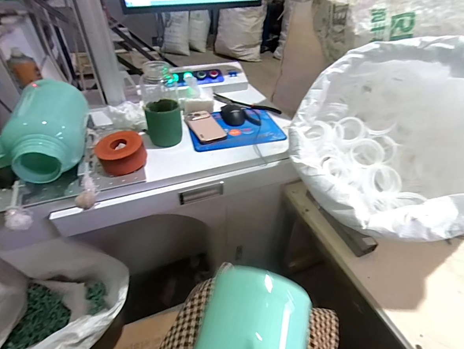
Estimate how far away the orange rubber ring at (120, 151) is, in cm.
55.8
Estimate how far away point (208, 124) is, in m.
0.705
